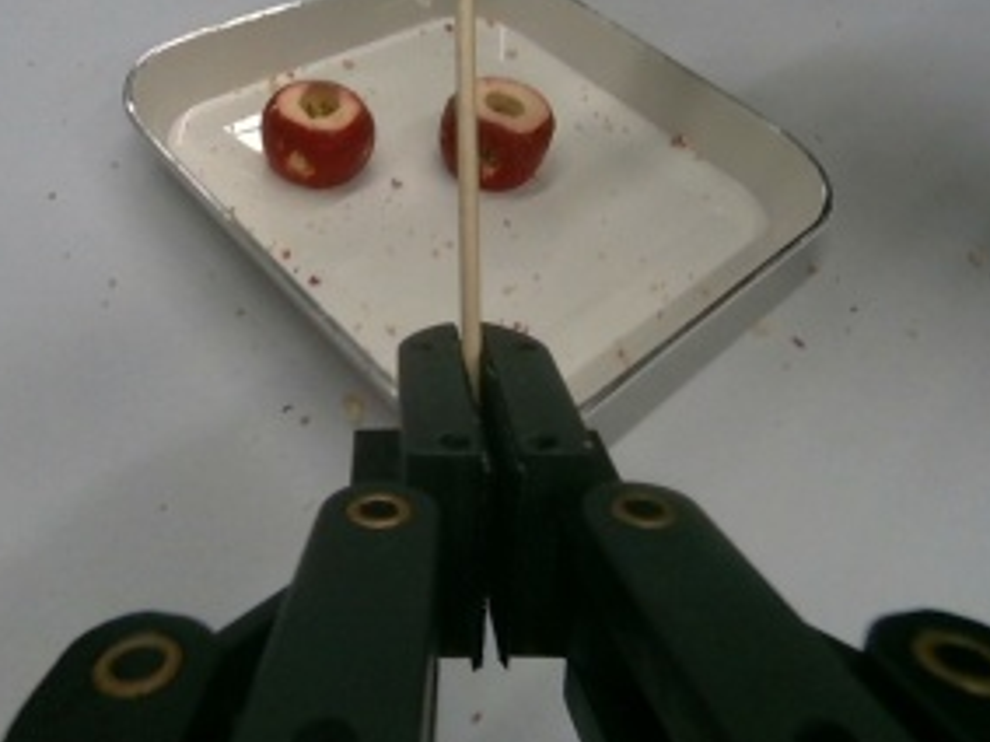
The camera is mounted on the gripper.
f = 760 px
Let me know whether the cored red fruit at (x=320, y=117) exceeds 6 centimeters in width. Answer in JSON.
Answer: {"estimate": false}
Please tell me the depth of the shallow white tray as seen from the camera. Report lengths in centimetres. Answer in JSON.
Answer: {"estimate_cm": 21.3}
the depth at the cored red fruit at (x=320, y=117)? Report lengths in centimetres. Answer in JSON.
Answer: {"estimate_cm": 20.1}
